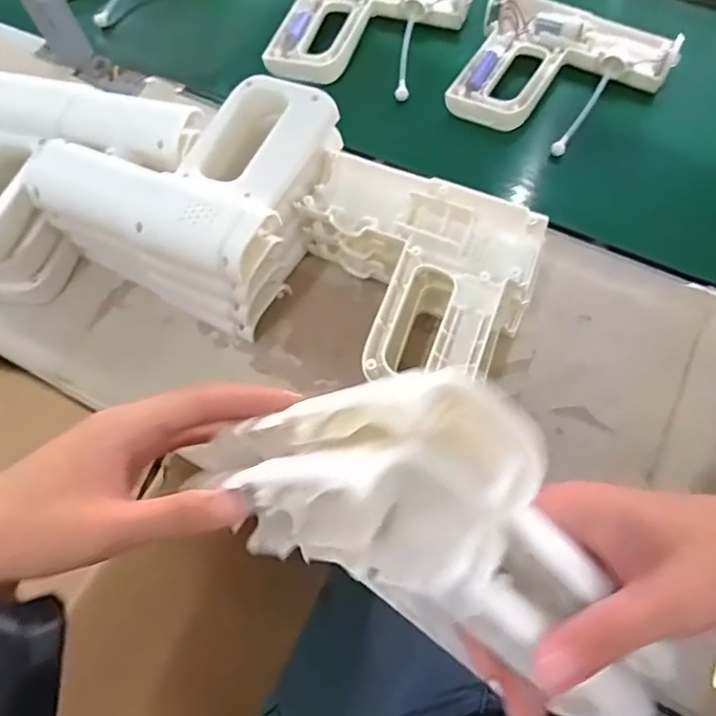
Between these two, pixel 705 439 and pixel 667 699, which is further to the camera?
pixel 705 439

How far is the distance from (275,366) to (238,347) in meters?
0.04

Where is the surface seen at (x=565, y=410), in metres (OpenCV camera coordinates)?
(0.176, 0.044, 0.469)

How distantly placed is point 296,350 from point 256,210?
5.36 inches

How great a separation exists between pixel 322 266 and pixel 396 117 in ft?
0.74

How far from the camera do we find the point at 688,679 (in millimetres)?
395

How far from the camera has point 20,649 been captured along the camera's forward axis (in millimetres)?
243

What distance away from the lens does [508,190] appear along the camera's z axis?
0.67 metres

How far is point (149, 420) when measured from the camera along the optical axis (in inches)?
11.41

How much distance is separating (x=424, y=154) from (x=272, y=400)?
451 mm

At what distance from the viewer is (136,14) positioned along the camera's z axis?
2.519ft

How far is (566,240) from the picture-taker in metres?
0.54

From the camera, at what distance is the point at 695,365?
1.543ft

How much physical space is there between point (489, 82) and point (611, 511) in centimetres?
52.8

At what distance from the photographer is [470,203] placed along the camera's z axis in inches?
18.29

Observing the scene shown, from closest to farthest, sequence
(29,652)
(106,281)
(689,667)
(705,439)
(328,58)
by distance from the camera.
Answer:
(29,652)
(689,667)
(705,439)
(106,281)
(328,58)

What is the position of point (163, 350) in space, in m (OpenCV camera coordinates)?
(-0.172, -0.008, 0.530)

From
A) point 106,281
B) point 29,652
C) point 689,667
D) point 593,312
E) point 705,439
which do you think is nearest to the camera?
point 29,652

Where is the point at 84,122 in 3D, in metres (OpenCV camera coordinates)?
(-0.226, -0.196, 0.496)

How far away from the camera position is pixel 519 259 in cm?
46.4

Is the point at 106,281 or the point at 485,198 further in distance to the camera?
the point at 106,281

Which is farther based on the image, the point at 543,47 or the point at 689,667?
the point at 543,47

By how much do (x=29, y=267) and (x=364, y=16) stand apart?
46.4 centimetres
